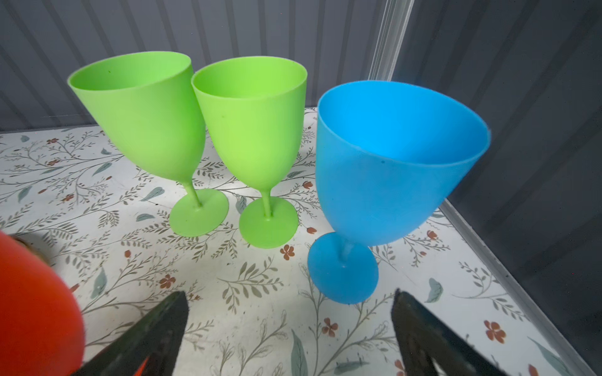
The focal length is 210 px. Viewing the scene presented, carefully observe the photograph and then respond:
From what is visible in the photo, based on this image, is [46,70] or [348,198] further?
[46,70]

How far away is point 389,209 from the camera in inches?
4.11

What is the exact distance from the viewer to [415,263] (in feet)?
0.75

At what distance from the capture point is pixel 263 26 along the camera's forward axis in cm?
40.3

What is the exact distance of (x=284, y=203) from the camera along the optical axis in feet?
0.93

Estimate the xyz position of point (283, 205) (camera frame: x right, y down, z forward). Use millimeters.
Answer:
(-11, 26, 282)

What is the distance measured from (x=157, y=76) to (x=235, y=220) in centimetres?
16.5

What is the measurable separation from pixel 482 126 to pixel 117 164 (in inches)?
17.44

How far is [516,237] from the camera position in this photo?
10.13 inches

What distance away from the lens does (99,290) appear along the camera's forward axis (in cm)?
21.0

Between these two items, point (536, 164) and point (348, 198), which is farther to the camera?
point (536, 164)

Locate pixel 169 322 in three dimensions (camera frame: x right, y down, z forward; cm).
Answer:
(-4.8, 5.0, 8.2)

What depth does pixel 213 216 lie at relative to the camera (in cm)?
26.9

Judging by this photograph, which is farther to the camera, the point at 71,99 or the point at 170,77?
the point at 71,99

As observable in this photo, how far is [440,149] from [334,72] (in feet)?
1.36

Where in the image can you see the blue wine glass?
[395, 169]

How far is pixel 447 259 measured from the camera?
23.2 cm

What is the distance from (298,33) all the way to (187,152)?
1.177 feet
